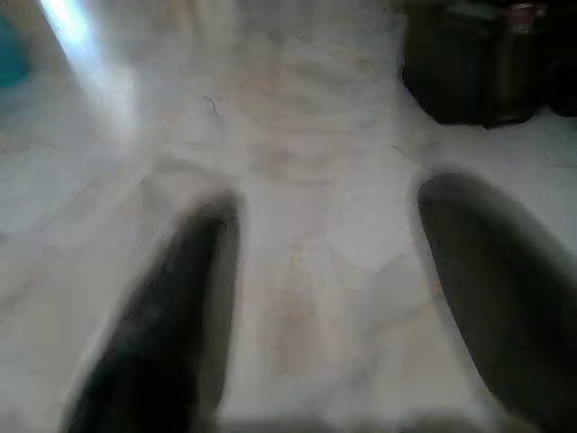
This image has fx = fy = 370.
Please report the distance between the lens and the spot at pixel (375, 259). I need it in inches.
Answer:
35.7 inches
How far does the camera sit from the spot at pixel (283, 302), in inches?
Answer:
34.0 inches
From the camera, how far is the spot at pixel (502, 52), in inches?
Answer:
40.0 inches
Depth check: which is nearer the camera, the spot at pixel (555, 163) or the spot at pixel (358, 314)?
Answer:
the spot at pixel (358, 314)
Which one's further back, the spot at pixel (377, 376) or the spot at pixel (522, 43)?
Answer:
the spot at pixel (522, 43)
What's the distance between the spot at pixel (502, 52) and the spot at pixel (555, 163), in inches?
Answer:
13.5 inches
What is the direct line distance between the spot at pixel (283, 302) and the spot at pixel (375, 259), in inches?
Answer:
9.9 inches
